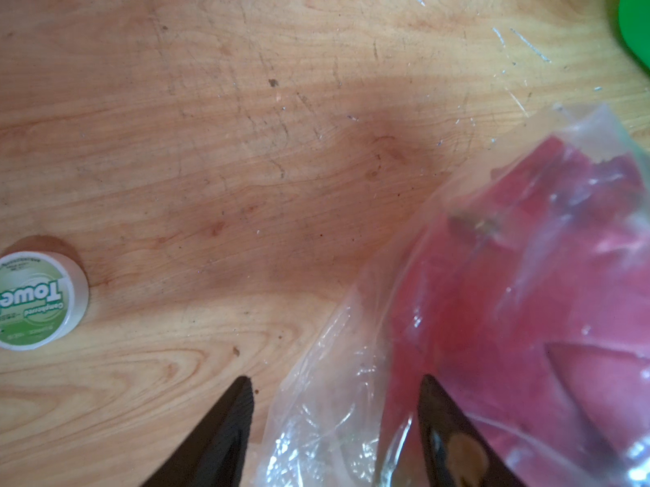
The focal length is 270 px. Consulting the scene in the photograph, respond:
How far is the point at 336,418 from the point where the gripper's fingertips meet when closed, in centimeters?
7.8

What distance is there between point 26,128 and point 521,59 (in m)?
0.30

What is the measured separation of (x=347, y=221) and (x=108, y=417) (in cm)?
16.4

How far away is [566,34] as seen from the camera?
178 mm

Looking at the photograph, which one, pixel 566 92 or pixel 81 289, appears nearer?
pixel 81 289

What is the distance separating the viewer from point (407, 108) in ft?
0.55

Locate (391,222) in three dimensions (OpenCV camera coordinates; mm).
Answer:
(41, -12, 166)

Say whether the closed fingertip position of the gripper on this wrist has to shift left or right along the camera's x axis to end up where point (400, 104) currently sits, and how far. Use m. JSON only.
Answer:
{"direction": "right", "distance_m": 0.045}

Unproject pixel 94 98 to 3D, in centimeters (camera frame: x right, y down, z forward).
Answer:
(-12.8, -7.6, 15.3)

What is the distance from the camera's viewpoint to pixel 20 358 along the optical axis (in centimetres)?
14.8

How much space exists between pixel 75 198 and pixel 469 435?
20.3cm

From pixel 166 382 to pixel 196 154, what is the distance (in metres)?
0.12

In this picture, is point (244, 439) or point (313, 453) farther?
point (313, 453)

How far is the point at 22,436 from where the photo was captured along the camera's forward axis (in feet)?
0.49

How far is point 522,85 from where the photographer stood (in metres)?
0.17

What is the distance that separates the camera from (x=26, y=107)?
15.0 centimetres

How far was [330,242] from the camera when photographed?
163mm

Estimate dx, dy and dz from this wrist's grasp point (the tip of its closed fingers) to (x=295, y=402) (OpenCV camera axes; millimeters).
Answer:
(-19, 37, 63)

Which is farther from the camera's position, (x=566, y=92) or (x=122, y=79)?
(x=566, y=92)

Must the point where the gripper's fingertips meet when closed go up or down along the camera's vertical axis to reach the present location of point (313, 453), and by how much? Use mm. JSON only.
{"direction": "down", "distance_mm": 64}

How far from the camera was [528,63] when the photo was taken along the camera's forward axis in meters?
0.17

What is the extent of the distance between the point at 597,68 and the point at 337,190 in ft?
0.65

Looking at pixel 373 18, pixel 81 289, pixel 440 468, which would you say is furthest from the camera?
pixel 373 18

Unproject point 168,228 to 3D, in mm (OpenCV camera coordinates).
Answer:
(-87, -8, 155)

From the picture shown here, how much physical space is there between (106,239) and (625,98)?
34.2 centimetres

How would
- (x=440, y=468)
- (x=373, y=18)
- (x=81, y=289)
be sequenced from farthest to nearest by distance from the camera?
(x=373, y=18) → (x=81, y=289) → (x=440, y=468)

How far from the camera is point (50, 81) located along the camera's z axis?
0.497 ft
